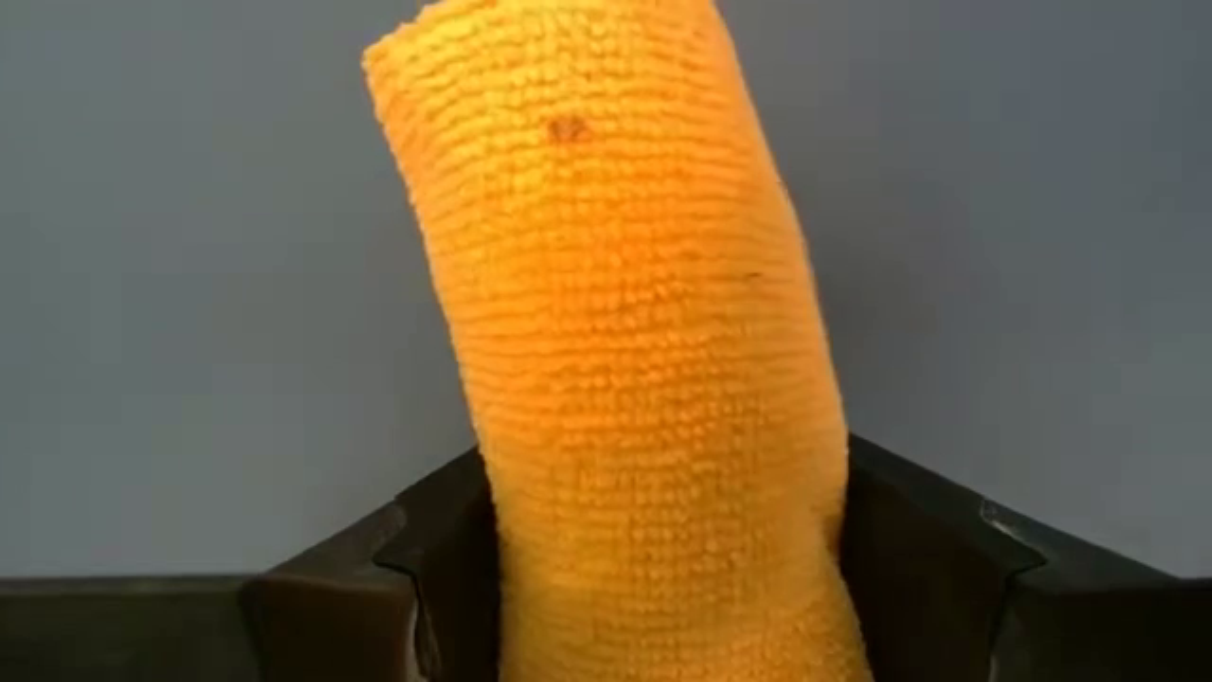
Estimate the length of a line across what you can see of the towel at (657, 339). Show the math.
Real size ≈ 4.6 cm
Opposite edges: (465, 383), (818, 304)
Apparent size = sqrt((818 - 465)^2 + (383 - 304)^2) = 362 px
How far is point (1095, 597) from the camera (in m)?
0.049
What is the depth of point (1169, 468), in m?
0.111
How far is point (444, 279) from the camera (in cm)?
7.4
